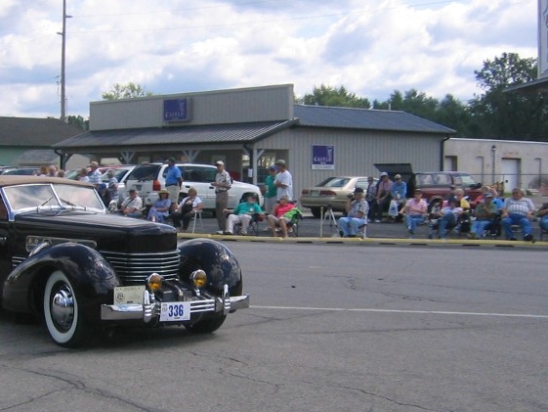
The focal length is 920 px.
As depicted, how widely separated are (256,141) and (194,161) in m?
4.83

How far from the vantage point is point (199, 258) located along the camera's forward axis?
9612mm

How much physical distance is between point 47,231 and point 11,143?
57.5m

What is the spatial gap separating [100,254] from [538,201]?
131 feet

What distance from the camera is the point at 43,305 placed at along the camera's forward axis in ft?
29.4

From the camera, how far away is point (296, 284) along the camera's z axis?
547 inches

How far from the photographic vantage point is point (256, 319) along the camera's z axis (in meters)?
10.5

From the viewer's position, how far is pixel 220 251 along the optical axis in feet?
32.0

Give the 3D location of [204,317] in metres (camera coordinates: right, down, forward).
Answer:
(-0.68, 1.10, 9.04)

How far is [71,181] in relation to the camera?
1067cm

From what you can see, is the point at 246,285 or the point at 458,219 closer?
the point at 246,285

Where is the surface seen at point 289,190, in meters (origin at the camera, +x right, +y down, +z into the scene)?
(0.41, -0.42, 25.00)

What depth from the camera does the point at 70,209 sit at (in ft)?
33.3

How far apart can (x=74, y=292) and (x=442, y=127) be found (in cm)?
4379

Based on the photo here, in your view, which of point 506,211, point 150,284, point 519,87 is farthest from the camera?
point 519,87

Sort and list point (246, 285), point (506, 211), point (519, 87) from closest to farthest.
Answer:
point (246, 285)
point (506, 211)
point (519, 87)

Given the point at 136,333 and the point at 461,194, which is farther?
the point at 461,194

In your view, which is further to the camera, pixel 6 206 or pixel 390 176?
pixel 390 176

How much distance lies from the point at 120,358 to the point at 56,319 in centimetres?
94

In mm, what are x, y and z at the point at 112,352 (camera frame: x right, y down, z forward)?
(-1490, 1358, 8412)

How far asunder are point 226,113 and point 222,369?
37.9 metres

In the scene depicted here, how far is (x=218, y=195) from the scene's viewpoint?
26.6m

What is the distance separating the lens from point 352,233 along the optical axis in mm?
24591
